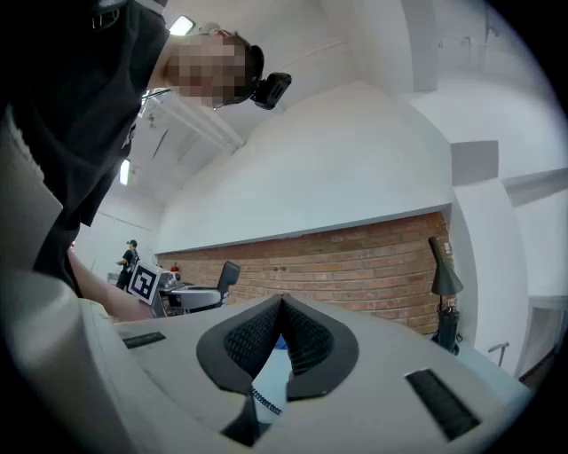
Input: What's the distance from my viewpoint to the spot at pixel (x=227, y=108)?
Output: Depth: 1302 mm.
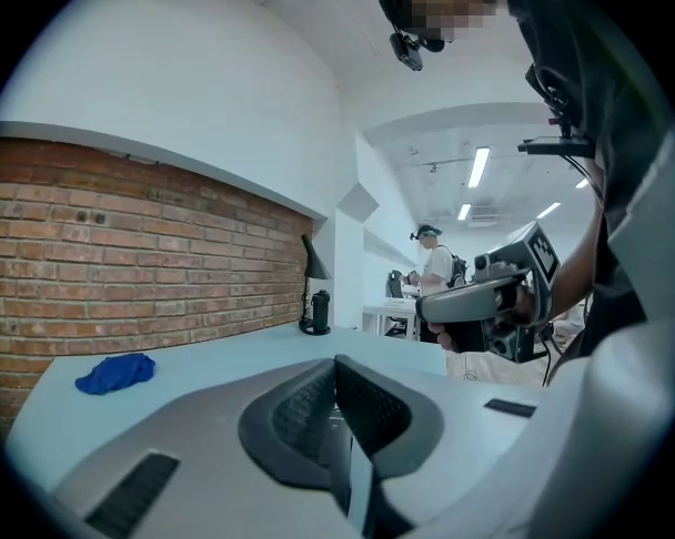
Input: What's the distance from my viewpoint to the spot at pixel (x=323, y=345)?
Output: Depth: 643 mm.
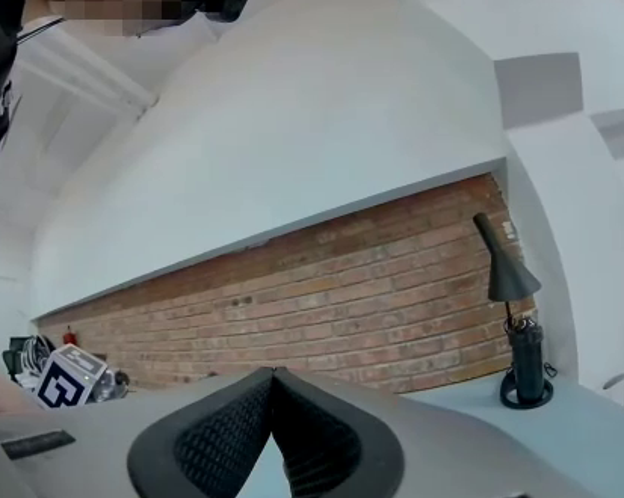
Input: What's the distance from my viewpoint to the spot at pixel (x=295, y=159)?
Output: Depth: 811 mm.
